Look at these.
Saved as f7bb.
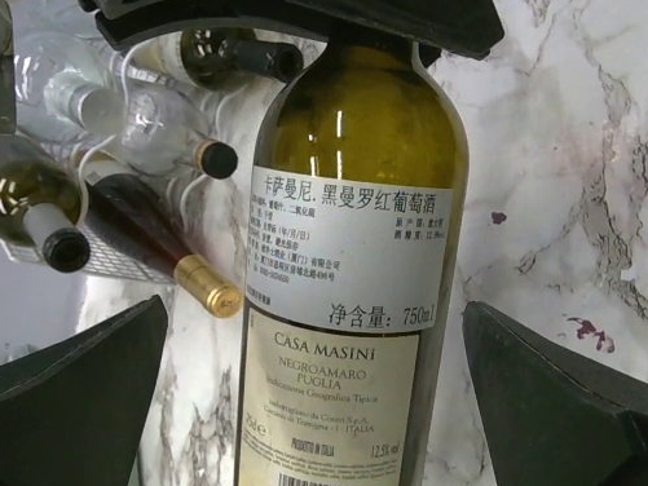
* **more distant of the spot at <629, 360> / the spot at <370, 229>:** The spot at <629, 360>.
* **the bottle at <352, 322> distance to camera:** 6.0 in.
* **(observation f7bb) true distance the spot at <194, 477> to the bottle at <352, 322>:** 13.7 in.
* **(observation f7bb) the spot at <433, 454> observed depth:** 11.4 in.
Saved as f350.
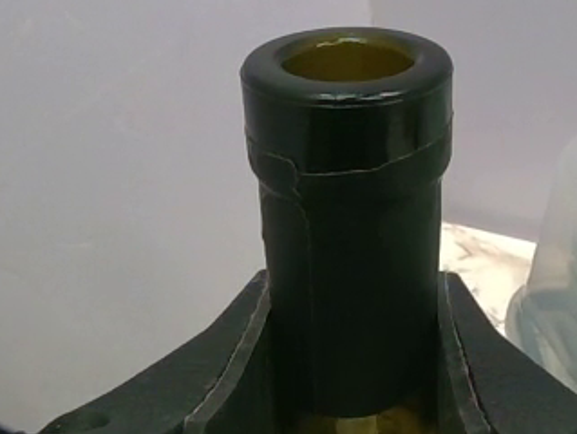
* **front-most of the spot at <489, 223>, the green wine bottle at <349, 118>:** The green wine bottle at <349, 118>.
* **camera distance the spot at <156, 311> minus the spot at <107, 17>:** 2.2 in.
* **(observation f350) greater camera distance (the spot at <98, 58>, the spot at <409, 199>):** The spot at <98, 58>.
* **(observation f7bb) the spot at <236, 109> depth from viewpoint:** 20.1 in.
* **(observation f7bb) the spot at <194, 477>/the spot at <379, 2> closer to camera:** The spot at <379, 2>.
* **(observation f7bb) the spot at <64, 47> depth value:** 16.4 in.
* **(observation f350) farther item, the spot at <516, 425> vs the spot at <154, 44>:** The spot at <154, 44>.
